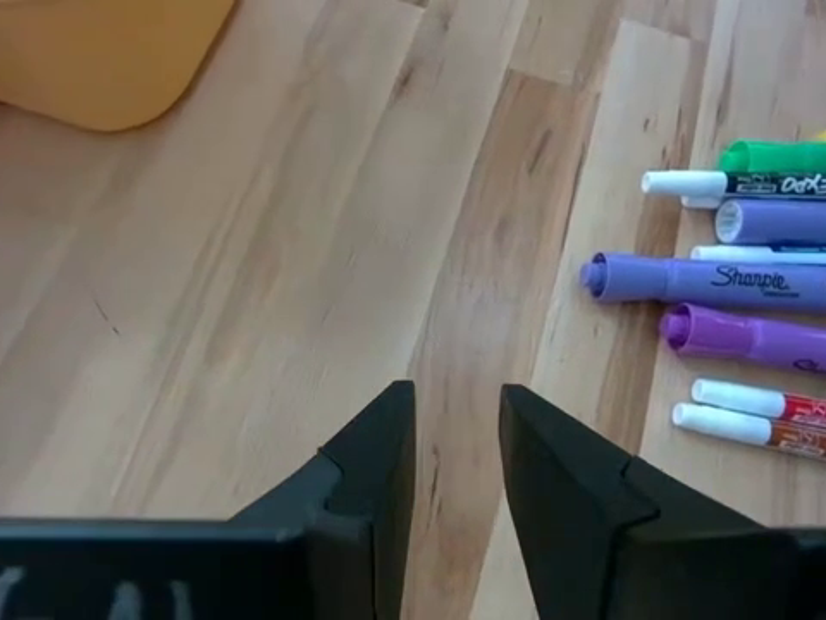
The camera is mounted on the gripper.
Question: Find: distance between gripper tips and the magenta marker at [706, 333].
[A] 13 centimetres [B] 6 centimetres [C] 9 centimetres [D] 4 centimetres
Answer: A

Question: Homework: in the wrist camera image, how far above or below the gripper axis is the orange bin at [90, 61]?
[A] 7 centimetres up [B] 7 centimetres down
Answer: A

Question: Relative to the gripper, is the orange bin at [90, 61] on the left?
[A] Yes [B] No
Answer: A

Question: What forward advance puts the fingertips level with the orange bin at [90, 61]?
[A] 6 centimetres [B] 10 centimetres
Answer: B

